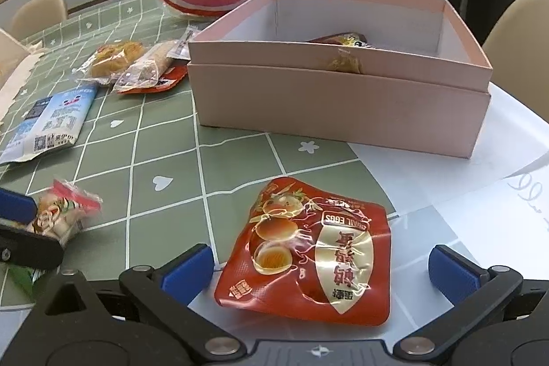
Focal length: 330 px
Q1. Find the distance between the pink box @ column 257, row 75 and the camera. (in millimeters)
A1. 202 millimeters

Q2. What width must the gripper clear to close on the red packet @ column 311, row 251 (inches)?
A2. 2.7 inches

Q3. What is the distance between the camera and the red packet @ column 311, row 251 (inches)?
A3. 5.5 inches

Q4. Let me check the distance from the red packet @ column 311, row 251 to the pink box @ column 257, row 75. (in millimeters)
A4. 119 millimeters

